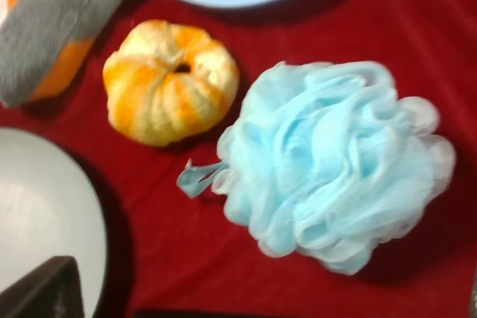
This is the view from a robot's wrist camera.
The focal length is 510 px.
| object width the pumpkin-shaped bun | 4 inches |
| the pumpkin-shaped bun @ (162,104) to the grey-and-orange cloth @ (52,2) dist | 5 inches |
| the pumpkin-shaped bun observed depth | 15 inches |
